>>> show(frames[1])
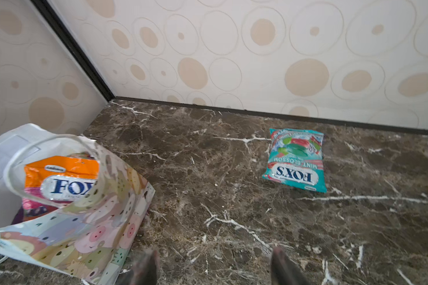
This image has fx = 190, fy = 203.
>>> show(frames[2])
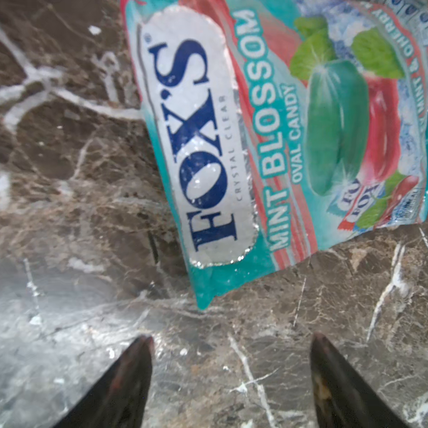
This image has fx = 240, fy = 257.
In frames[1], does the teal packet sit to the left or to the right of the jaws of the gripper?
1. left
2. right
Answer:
2
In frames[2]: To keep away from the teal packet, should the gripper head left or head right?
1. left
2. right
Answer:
1
